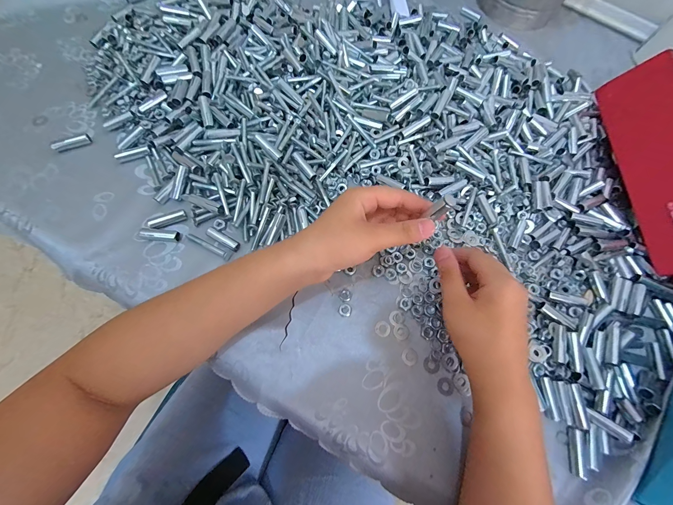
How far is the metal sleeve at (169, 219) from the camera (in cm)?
32.1
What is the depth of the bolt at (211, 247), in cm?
31.8
